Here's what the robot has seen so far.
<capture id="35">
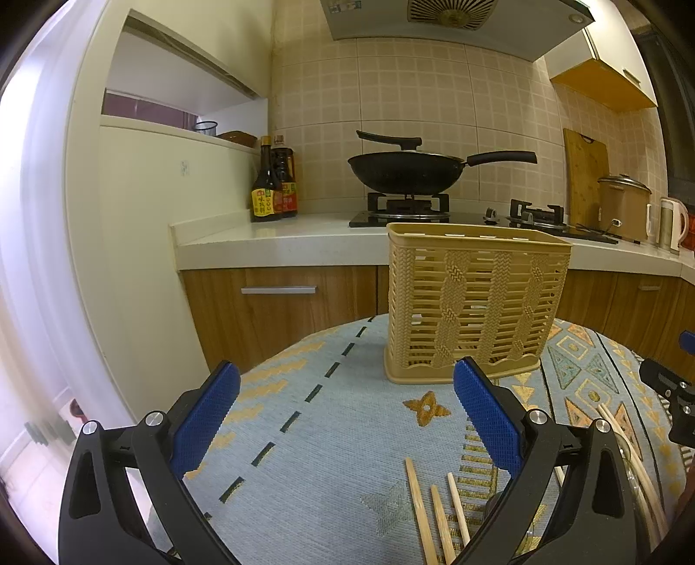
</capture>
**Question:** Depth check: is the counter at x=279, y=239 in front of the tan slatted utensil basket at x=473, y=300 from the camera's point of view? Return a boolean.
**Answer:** False

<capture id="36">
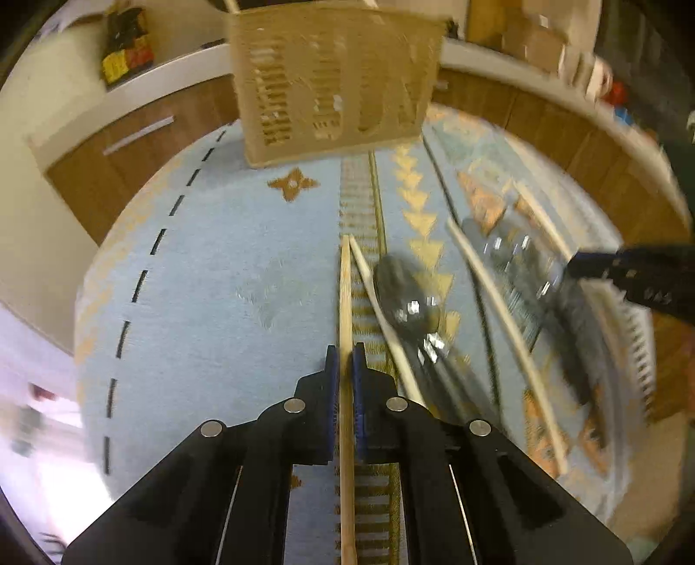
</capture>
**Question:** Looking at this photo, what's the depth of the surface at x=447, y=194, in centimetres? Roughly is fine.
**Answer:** 21 centimetres

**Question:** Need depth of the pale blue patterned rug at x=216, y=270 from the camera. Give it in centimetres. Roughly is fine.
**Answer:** 16 centimetres

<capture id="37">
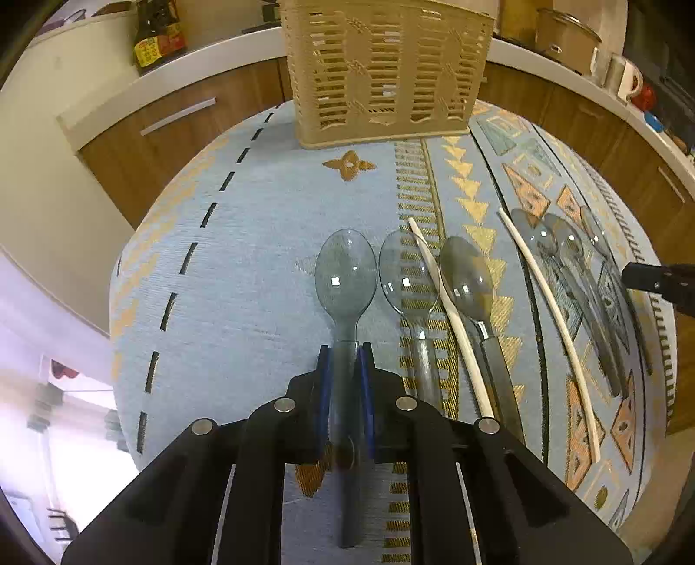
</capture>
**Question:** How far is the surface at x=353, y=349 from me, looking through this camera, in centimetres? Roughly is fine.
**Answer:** 13 centimetres

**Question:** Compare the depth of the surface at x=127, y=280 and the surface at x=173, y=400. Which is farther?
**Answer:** The surface at x=127, y=280

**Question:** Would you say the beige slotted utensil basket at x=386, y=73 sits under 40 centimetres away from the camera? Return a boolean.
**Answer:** True

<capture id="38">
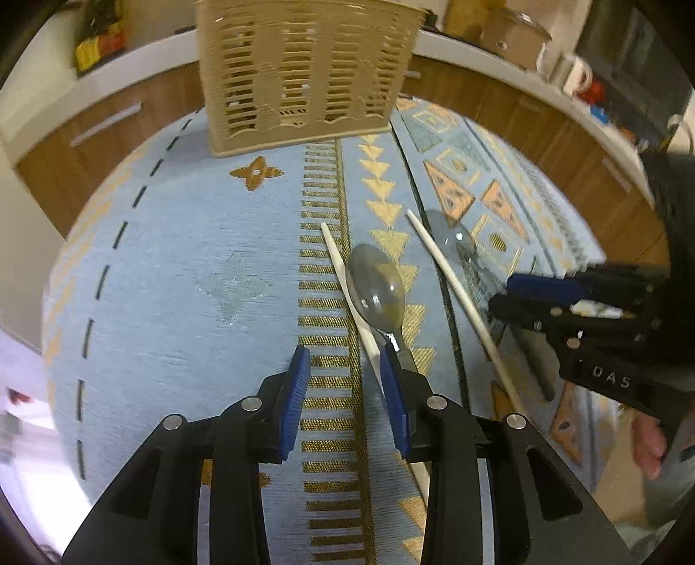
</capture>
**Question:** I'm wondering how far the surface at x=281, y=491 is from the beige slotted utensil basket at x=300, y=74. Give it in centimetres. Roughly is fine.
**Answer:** 27 centimetres

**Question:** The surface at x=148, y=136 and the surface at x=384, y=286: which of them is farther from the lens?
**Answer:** The surface at x=148, y=136

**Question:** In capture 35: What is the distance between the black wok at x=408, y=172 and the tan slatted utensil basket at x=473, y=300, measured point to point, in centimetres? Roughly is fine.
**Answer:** 45 centimetres

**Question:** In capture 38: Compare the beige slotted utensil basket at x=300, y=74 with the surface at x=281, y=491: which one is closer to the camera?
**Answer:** The surface at x=281, y=491

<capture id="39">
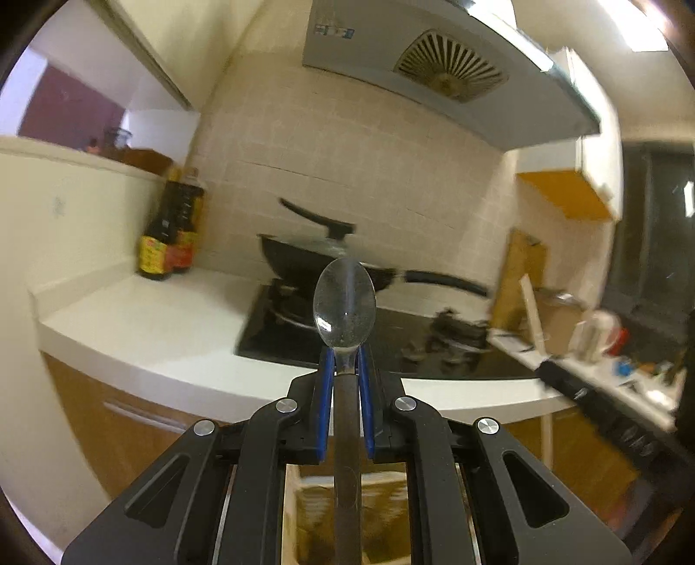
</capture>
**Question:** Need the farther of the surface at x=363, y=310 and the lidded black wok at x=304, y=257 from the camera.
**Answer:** The lidded black wok at x=304, y=257

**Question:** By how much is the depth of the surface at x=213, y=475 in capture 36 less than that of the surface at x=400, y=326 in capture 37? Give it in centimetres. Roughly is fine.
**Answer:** 9 centimetres

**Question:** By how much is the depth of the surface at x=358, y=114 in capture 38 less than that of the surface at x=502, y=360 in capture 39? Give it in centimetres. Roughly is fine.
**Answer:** 41 centimetres

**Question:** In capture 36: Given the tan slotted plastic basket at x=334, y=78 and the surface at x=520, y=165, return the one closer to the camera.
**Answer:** The tan slotted plastic basket at x=334, y=78

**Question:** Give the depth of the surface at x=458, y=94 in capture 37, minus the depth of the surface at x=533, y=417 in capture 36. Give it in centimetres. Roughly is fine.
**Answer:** 7 centimetres

